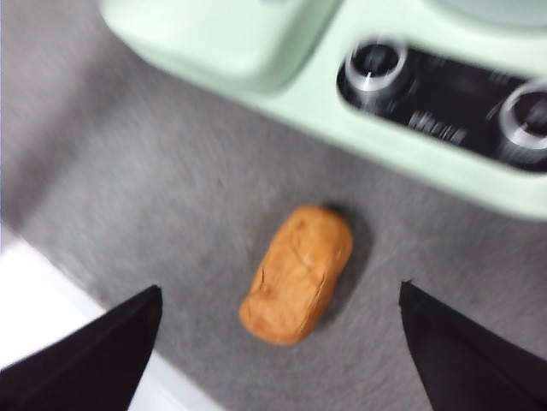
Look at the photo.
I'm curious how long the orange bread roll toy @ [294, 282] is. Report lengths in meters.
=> About 0.091 m.
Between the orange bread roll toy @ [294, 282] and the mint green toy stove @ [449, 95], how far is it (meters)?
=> Around 0.136 m.
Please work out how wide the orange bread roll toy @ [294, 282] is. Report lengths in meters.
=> It's about 0.050 m across.
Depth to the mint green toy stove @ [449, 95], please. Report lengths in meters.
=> Approximately 0.211 m.
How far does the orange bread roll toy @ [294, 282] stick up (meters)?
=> It's 0.048 m tall.
